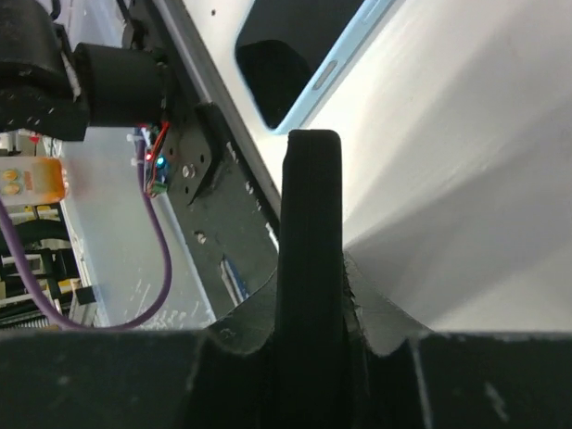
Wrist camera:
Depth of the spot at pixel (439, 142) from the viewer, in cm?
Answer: The depth is 15.8 cm.
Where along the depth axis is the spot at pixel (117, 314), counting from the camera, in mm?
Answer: I'd estimate 602 mm.
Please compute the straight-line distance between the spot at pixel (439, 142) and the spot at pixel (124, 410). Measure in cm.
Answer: It's about 15.4 cm.
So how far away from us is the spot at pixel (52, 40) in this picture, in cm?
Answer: Roughly 27.3 cm.
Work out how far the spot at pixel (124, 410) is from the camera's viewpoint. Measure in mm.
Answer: It's roughly 32 mm from the lens.
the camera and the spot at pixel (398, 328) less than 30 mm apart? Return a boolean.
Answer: false
